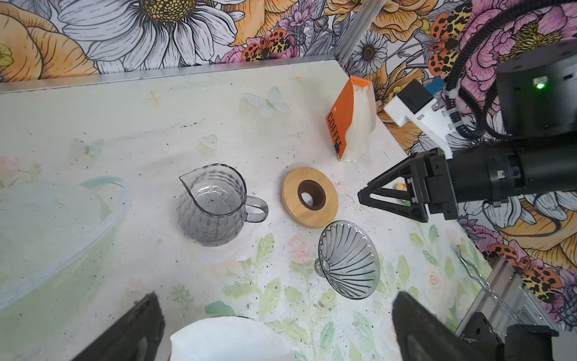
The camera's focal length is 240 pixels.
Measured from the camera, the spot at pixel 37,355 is 25.9 cm away.
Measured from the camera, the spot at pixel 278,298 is 38.8 cm away.
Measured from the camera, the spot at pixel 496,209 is 64.2 cm away.
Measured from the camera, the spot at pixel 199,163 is 43.4 cm away.
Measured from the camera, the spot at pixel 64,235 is 31.3 cm away.
